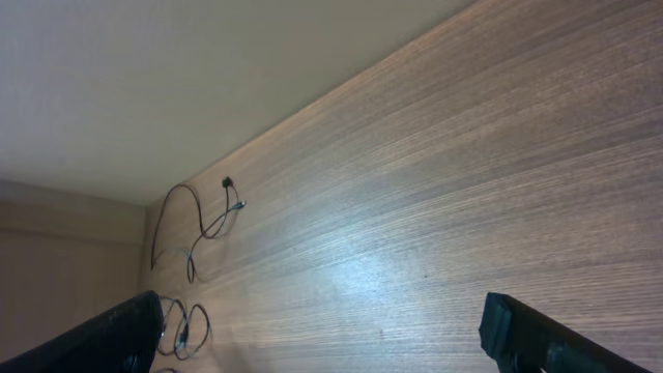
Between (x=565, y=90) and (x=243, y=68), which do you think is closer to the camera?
(x=565, y=90)

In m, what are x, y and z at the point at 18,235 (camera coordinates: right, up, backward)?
(-0.681, -0.109, -0.731)

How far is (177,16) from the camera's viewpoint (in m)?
0.405

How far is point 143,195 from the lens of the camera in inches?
34.54

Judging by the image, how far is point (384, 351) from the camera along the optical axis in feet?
1.299

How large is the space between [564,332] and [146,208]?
41.20 inches

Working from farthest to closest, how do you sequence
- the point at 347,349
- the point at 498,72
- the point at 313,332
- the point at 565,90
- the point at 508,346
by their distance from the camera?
the point at 313,332
the point at 347,349
the point at 498,72
the point at 565,90
the point at 508,346

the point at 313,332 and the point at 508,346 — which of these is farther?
the point at 313,332

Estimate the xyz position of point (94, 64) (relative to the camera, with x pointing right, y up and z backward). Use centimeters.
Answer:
(-32.4, 16.8, -46.2)

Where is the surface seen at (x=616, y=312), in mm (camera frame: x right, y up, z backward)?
(238, -104, -274)

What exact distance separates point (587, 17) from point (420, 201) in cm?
25.3

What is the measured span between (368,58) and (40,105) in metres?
0.518

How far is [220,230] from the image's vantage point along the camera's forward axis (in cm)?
68.0

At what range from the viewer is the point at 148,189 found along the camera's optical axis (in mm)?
848

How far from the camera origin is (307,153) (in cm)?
56.2

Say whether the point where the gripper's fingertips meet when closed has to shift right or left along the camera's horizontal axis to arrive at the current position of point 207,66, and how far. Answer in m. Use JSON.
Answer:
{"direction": "left", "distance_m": 0.175}

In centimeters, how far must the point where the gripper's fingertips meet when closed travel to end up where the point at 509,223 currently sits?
30.8

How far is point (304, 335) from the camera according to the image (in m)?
0.481

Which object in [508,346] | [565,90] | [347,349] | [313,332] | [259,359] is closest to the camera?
[508,346]

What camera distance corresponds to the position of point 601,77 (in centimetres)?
31.7

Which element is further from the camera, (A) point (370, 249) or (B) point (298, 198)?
(B) point (298, 198)

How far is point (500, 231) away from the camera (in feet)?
1.128

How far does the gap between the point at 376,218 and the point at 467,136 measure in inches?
5.95

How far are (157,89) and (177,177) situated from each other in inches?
13.02

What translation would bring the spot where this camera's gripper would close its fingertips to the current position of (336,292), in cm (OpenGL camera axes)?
(1.1, -11.2, -36.6)

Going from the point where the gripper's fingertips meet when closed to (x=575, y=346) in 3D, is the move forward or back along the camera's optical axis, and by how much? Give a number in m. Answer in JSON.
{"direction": "back", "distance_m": 0.031}

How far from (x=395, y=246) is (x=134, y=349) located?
364mm
